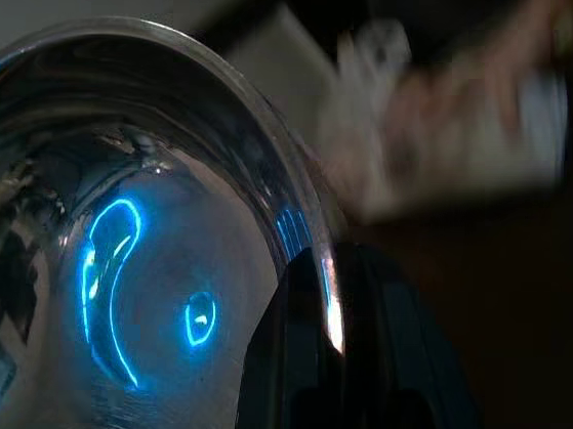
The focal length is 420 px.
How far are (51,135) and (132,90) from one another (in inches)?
1.54

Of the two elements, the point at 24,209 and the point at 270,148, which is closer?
the point at 270,148

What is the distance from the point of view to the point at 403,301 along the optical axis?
7.6 cm

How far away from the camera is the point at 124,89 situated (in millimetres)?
133

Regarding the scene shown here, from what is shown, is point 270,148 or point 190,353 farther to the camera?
point 190,353

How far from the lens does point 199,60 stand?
0.098 metres

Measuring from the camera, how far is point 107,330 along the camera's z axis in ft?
0.495

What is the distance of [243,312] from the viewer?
0.127 meters

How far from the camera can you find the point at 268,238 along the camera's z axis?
0.126m

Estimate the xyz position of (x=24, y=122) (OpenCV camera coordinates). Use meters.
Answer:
(-0.091, -0.032, 0.143)

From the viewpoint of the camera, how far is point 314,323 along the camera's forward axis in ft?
0.245

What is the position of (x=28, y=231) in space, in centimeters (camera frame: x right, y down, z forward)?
(-9.6, 0.6, 15.5)

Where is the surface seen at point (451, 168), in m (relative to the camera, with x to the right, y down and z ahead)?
(0.141, -0.040, 0.355)

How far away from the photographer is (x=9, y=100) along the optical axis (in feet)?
0.445

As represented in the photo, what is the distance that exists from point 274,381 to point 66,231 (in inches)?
4.79

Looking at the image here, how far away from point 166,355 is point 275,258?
53 millimetres

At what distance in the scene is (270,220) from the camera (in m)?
0.123

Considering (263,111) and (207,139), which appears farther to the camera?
(207,139)

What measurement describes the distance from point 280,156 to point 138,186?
0.272 ft

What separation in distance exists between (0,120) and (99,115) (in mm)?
33

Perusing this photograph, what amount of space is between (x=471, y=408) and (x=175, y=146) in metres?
0.114
